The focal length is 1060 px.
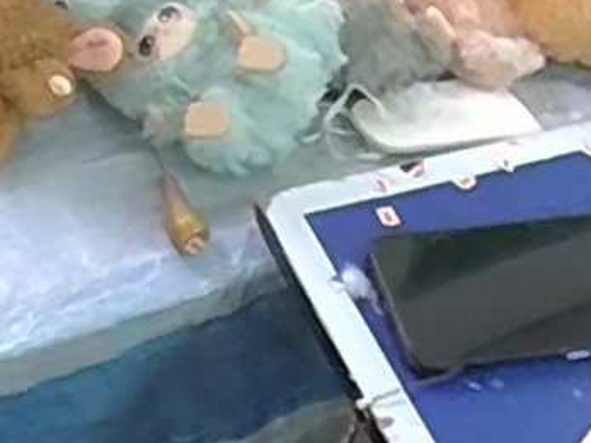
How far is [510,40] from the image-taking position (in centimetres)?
68.6

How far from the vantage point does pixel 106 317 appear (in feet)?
1.768

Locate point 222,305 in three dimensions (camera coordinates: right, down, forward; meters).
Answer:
(-0.040, 0.044, 0.571)

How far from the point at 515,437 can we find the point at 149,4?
13.14 inches

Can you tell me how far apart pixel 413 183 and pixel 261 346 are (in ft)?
0.416

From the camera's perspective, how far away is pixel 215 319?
1.889ft

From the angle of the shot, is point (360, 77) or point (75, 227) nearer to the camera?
point (75, 227)

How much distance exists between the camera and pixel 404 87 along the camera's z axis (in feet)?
2.193

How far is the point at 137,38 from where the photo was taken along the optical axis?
0.620m

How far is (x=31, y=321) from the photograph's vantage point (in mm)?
528

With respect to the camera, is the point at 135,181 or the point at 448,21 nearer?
the point at 135,181

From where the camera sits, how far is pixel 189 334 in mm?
574

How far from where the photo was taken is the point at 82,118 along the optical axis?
62.9cm

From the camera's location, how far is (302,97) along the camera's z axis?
0.606 meters

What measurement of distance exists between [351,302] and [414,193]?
0.294ft

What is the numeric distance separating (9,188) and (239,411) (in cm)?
19.1

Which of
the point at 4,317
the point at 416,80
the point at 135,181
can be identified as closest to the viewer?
the point at 4,317

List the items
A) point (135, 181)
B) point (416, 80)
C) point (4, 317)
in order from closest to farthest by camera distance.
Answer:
1. point (4, 317)
2. point (135, 181)
3. point (416, 80)

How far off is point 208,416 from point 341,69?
22.1 centimetres

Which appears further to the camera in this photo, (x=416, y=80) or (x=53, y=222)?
(x=416, y=80)

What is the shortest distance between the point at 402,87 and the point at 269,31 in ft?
0.368

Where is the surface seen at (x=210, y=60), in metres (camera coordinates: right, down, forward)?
(-0.050, -0.095, 0.619)

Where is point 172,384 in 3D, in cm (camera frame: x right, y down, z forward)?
(-6.8, 8.9, 59.6)
